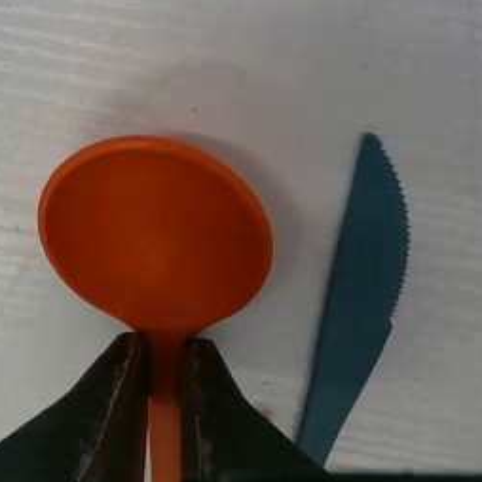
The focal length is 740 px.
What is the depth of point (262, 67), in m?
0.126
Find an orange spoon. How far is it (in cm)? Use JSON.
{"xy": [156, 232], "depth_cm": 13.2}
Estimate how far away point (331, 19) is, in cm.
12.2
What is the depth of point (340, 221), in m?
0.137
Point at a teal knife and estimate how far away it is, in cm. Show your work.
Pixel: (372, 245)
Opposite edges: (327, 294), (393, 310)
Apparent size = √((393 - 327)² + (310 - 294)²) = 68 px
True size ≈ 1.3 cm
Depth = focal length · true size / apparent size = 740 · 1.3 / 68 = 14.1 cm
